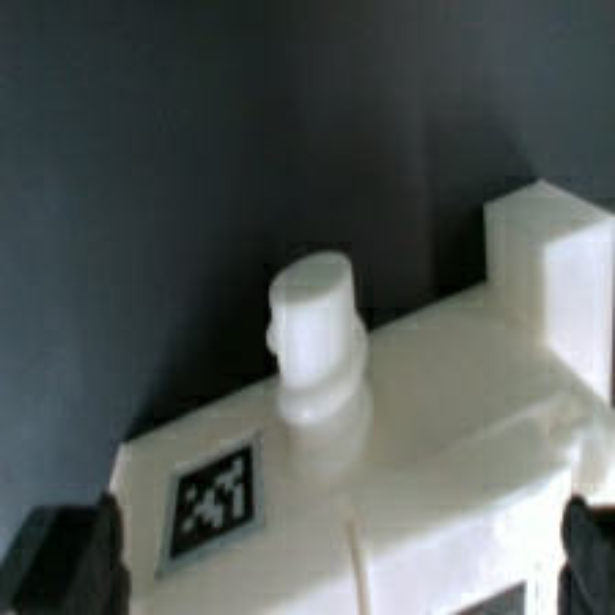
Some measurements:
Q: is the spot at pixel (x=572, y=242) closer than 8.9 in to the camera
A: Yes.
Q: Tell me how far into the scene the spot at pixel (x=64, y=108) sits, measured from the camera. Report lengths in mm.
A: The spot at pixel (x=64, y=108) sits about 114 mm away.
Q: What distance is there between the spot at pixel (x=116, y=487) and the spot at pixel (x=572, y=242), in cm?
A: Estimated: 12.7 cm.
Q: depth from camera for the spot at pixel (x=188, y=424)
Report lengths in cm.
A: Looks like 13.0 cm.
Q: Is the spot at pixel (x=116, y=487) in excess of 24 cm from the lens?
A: No.
